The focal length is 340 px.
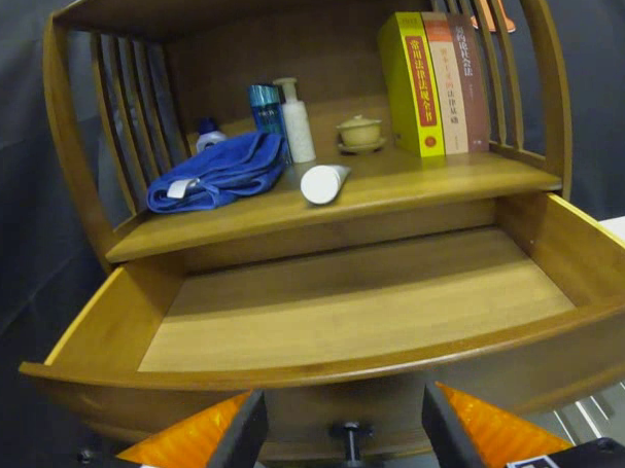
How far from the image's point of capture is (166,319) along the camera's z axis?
0.43 meters

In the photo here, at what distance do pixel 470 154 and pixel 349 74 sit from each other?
0.29 m

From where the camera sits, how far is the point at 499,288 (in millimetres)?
339

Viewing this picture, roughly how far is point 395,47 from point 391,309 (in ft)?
1.43

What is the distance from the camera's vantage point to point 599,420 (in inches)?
19.54

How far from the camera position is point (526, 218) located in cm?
36.7

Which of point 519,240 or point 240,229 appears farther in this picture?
point 519,240

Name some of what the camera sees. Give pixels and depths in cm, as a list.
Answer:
- crumpled blue cloth [219, 173]: 41.9 cm
- white pump bottle [296, 120]: 56.5 cm
- countertop [394, 186]: 35.5 cm
- wooden drawer [116, 329]: 32.6 cm
- white tube [324, 183]: 32.5 cm
- small yellow lidded cup [358, 132]: 54.2 cm

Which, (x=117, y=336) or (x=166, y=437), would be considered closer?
(x=166, y=437)

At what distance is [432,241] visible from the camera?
1.542 ft

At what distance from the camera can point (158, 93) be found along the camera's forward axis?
0.54 meters

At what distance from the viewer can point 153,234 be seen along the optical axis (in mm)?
382

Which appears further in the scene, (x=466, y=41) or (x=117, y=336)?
(x=466, y=41)

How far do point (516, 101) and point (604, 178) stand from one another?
60.6 centimetres

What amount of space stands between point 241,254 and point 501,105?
46.6 centimetres

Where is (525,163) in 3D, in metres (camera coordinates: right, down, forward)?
(0.272, -0.113, 0.367)

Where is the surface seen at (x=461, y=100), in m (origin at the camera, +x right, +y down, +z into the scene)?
(0.214, -0.234, 0.430)

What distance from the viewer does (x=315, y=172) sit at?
0.33m
